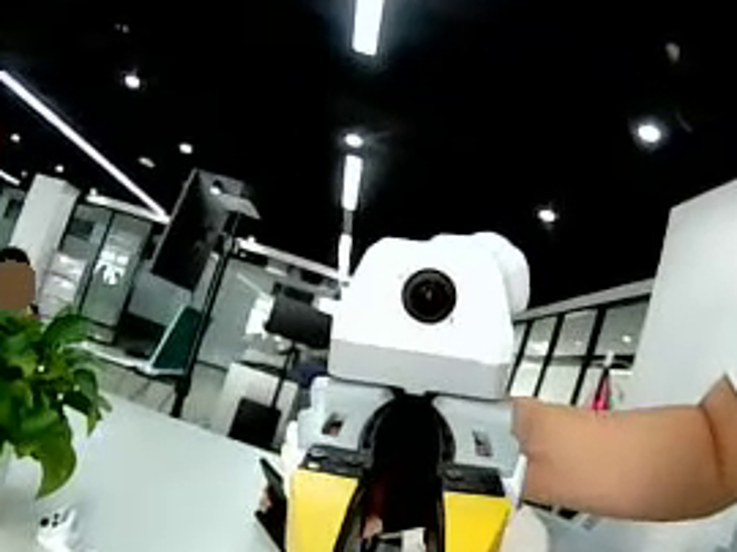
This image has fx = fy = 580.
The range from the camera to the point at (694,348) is 221.5 cm.
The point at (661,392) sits 229.9 cm from the camera.
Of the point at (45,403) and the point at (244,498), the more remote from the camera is the point at (244,498).
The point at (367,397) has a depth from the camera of 23.3 cm.
